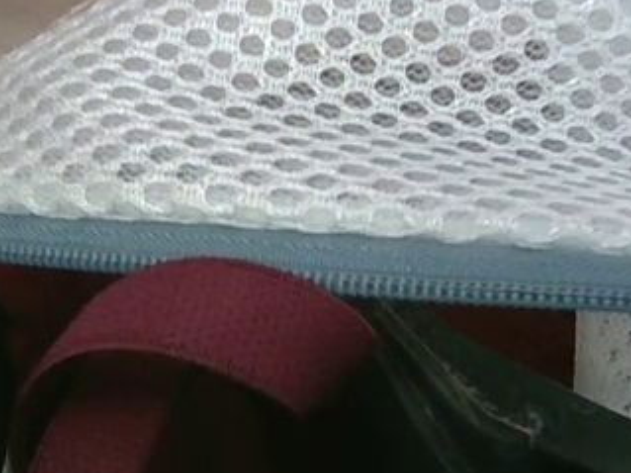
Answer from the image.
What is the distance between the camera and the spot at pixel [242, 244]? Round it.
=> Its depth is about 10 cm.
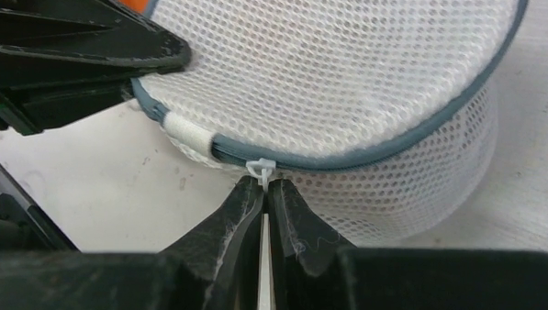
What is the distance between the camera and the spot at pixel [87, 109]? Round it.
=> Its depth is about 18 cm.
